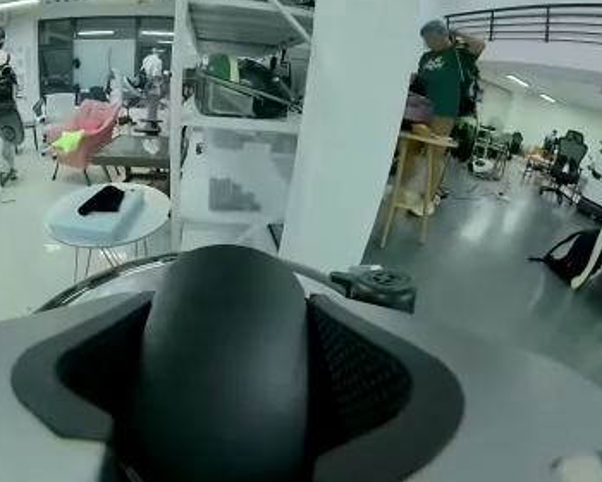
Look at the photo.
(1) What's the distance to point (227, 61) from the camera position (m)?
Solution: The depth at point (227, 61) is 0.763 meters.
(2) Point (23, 238) from point (239, 150), distance (m)?
Solution: The distance of point (23, 238) from point (239, 150) is about 1.874 meters.
(3) For the log: distance between point (293, 202) and point (88, 135) (m)?
Solution: As the crow flies, point (293, 202) to point (88, 135) is 2.373 meters.
(4) how about point (88, 135), is it farther than 0.8 meters from the camera
Yes or no?
Solution: Yes.
(5) is point (112, 228) further away than 0.5 meters from cam
Yes or no?
Solution: Yes.
(6) Looking at this photo, what's the depth of point (23, 238) (m)?
Solution: The depth at point (23, 238) is 1.296 meters.
